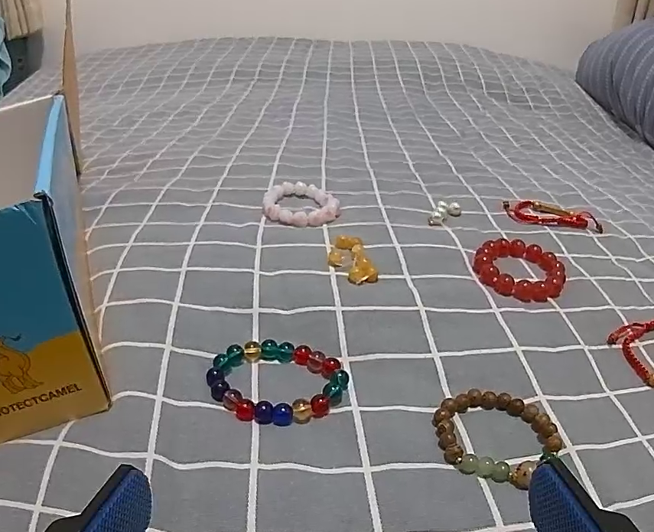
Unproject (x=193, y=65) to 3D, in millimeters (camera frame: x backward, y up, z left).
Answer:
(-976, 465, 301)

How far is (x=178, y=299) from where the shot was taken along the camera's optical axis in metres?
0.279

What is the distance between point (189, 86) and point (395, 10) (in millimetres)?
595

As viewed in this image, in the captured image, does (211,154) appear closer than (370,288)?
No

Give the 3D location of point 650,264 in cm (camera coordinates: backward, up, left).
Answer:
(-35.1, 1.3, -28.8)

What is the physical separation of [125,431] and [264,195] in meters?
0.251

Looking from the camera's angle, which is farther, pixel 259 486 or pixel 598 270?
pixel 598 270

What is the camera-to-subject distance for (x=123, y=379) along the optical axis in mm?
224

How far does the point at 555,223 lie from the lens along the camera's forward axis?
0.395 m

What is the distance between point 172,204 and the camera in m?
0.398

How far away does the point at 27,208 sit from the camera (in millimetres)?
148

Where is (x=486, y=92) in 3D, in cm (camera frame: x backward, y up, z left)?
(-94.5, 39.1, -34.1)

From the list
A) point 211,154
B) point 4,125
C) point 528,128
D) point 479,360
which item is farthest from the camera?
point 528,128

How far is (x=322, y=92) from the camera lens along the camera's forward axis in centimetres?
84.8

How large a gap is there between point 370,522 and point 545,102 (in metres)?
1.023

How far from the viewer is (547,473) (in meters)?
0.094

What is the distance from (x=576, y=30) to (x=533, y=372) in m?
1.299

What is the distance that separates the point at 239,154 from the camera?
532mm

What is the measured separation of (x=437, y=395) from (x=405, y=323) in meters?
0.054

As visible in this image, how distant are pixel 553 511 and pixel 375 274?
8.77 inches

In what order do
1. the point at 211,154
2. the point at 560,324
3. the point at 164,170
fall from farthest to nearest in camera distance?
the point at 211,154
the point at 164,170
the point at 560,324

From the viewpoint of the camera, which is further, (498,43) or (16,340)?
(498,43)

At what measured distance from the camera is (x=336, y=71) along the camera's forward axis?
0.965 meters
